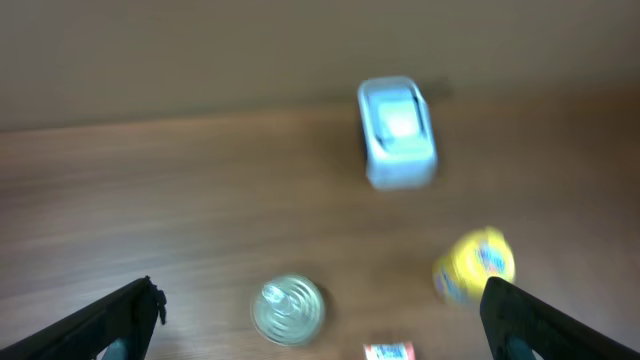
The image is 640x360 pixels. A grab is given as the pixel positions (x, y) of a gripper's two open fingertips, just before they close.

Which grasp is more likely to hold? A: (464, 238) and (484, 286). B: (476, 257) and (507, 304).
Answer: A

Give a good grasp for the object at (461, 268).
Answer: [[454, 238], [494, 291]]

